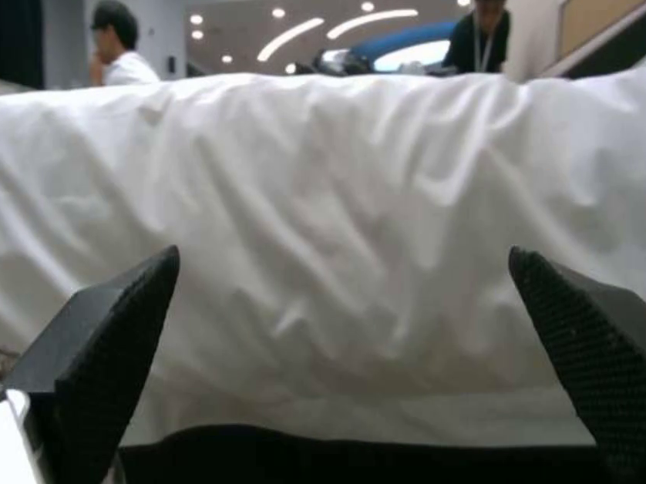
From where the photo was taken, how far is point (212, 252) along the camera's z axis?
35.0cm

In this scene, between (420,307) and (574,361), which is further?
(420,307)

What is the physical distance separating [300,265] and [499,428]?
20.9 cm

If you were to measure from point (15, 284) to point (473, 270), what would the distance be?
16.42 inches

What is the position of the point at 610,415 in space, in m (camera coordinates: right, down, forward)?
(0.064, 0.029, 0.084)

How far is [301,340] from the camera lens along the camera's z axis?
0.343 metres

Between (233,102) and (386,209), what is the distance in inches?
6.96

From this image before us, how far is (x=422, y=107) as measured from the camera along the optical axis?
34.3 centimetres

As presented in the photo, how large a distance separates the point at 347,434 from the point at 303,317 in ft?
0.309

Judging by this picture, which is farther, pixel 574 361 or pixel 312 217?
pixel 312 217

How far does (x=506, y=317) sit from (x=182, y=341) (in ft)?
0.952

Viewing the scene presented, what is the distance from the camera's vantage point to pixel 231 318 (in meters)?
0.350

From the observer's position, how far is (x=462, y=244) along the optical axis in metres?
0.314

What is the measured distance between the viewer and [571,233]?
1.006ft

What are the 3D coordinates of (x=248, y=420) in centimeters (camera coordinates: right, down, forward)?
(-7.5, 13.5, 37.2)

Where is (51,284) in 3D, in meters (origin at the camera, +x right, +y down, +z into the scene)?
(-0.256, 0.030, 0.342)

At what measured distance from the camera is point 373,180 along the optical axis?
1.097 ft

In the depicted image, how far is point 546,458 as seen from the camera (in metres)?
0.342

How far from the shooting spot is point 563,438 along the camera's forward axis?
0.327 meters

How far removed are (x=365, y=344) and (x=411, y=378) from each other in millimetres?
47

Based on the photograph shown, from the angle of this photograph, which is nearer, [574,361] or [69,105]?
[574,361]
